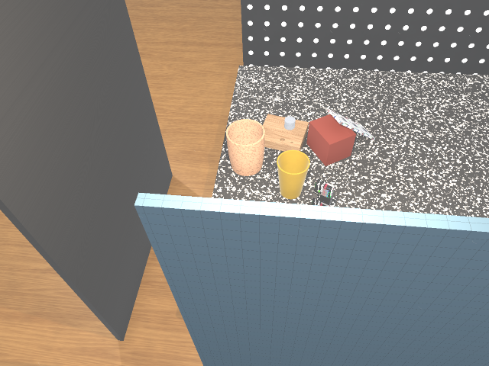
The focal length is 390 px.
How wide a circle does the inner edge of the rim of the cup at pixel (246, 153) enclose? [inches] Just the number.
3.4
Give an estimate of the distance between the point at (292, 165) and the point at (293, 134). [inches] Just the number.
5.8
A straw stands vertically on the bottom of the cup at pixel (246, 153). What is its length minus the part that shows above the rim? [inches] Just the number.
4.4
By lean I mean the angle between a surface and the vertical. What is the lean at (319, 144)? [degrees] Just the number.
0
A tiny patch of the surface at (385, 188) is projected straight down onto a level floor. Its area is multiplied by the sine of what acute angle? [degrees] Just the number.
90
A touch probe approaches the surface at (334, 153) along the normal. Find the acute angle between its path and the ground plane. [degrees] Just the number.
0
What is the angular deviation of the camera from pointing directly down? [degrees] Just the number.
39
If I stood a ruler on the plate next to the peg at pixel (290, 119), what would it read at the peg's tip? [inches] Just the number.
1.0
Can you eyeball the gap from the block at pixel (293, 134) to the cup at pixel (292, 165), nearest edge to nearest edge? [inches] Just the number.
3.8
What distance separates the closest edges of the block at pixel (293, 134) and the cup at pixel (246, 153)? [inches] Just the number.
1.2
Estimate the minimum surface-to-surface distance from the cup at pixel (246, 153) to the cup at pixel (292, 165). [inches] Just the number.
2.3
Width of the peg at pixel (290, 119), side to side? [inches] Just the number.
1.1
